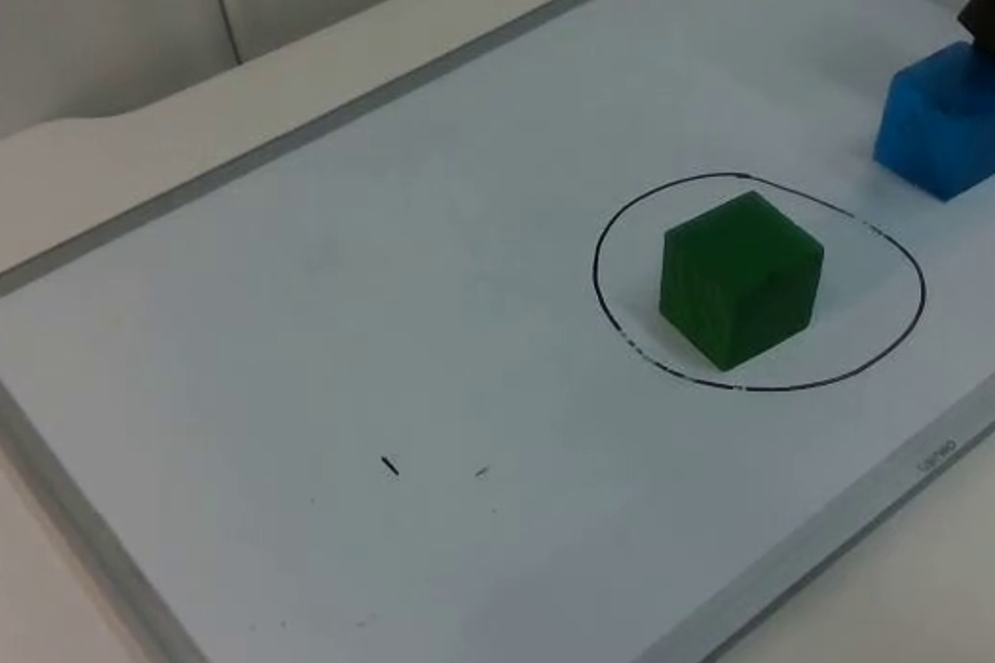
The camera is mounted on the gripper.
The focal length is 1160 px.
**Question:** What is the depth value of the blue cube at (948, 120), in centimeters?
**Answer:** 57.7 cm

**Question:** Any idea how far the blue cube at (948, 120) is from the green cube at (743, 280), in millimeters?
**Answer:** 171 mm

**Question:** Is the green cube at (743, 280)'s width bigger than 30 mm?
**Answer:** yes

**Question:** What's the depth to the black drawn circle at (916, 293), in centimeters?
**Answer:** 55.1 cm

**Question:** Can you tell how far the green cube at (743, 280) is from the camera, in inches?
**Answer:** 19.3 in

